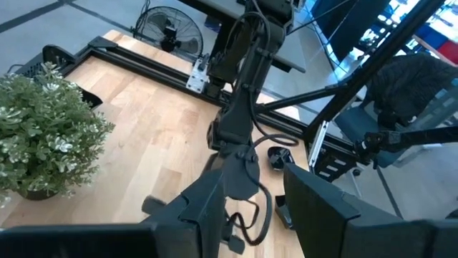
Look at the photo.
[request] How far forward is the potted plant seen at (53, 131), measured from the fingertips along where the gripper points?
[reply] About 17.0 cm.
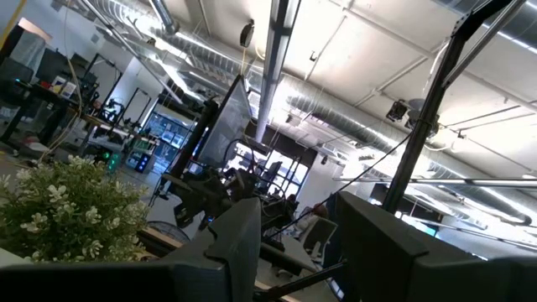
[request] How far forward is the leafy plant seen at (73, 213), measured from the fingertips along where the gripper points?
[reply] About 16.2 cm.
